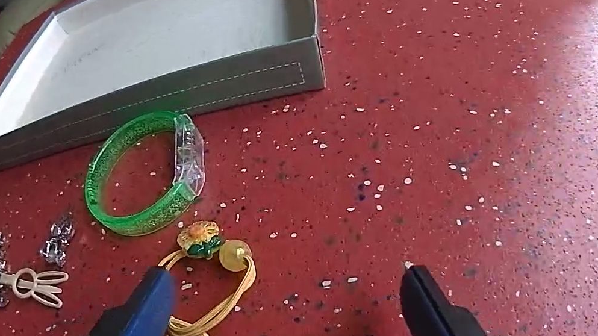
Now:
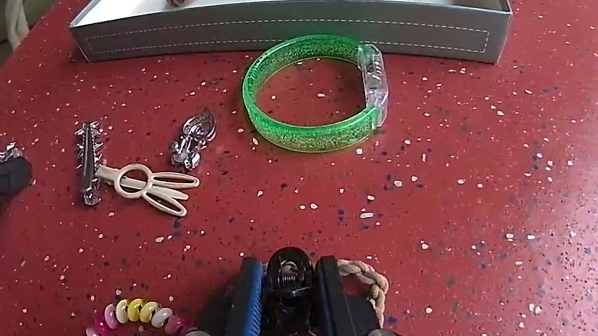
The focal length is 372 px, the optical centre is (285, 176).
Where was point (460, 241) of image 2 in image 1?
[272, 298]
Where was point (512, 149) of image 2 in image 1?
[333, 183]
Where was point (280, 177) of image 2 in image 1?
[121, 261]
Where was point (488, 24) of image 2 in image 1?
[296, 55]
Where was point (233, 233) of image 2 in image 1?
[92, 318]
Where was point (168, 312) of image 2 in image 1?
out of view
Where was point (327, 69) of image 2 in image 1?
[160, 144]
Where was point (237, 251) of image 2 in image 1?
hidden
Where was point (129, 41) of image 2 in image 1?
[12, 152]
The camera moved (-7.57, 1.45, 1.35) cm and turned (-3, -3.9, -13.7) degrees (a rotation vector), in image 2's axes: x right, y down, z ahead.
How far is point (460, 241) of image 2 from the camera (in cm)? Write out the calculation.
Same point in image 1: (272, 298)
Lens distortion: too large to triangulate
Estimated depth ≈ 13.4 cm
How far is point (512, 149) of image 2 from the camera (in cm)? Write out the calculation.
Same point in image 1: (333, 183)
Lens distortion: too large to triangulate
Estimated depth ≈ 15.3 cm
